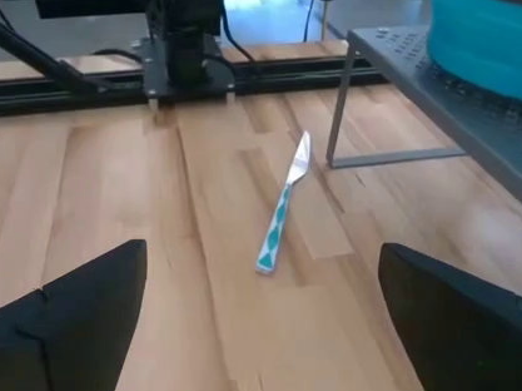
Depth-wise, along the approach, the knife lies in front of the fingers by 207 mm.
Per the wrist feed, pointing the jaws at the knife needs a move down.
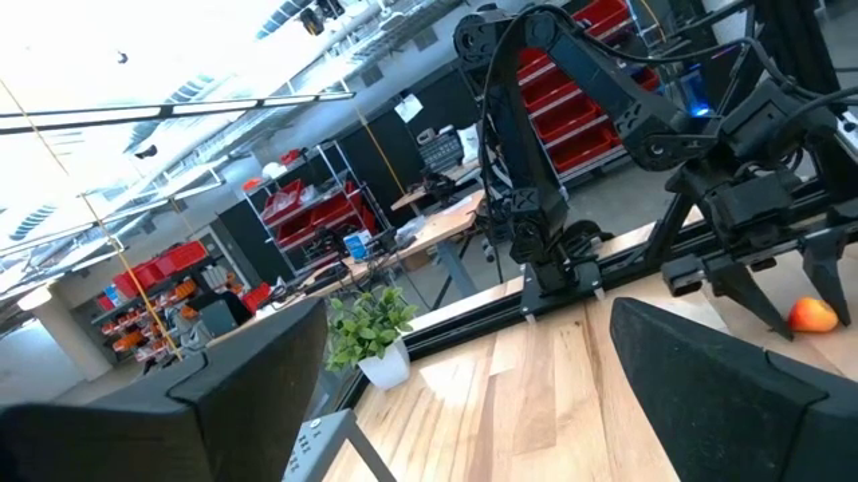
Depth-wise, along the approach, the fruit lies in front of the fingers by 233 mm.
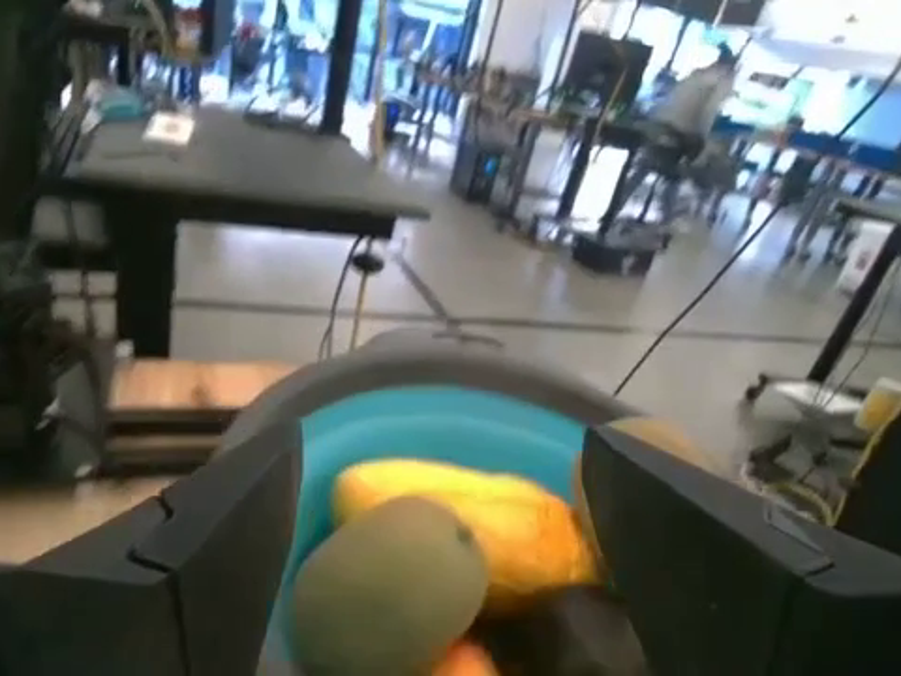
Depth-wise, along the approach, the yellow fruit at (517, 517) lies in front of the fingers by 96 mm.
